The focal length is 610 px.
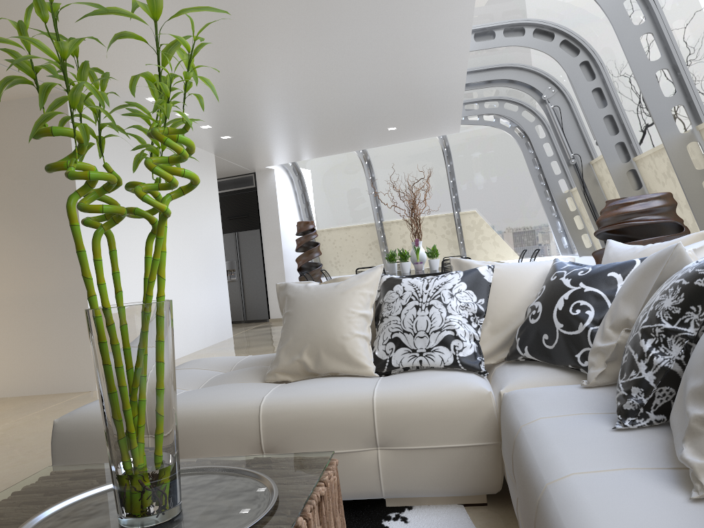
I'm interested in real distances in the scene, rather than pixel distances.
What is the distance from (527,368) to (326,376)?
92cm

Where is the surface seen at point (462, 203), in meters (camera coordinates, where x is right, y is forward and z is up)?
(2.07, 11.45, 1.13)

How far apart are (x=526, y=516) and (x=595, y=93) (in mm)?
5634

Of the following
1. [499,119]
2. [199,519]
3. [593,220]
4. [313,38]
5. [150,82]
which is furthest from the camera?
[499,119]

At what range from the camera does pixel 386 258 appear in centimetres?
905

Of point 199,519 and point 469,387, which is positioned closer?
point 199,519

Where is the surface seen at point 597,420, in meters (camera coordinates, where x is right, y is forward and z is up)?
(0.68, 1.69, -0.43)

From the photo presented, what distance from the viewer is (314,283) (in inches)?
120

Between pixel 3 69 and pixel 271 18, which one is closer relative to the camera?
pixel 271 18

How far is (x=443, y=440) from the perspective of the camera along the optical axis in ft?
7.52

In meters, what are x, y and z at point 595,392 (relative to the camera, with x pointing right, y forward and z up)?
(0.78, 1.95, -0.41)

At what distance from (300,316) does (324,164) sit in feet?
31.1

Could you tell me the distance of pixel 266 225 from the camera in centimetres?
1172

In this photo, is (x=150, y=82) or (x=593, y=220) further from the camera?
(x=593, y=220)

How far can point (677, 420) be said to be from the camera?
1343 millimetres

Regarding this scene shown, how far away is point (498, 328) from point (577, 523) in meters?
1.63

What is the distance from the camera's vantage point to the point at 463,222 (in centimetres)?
1148

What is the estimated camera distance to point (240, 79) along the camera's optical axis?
6039 millimetres

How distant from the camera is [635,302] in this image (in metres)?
1.97

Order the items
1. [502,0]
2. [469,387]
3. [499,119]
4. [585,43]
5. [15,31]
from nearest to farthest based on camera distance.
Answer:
[469,387] < [15,31] < [502,0] < [585,43] < [499,119]

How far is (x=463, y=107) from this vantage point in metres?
9.32

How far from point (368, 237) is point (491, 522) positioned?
1015 cm

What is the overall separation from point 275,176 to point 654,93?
7965 millimetres
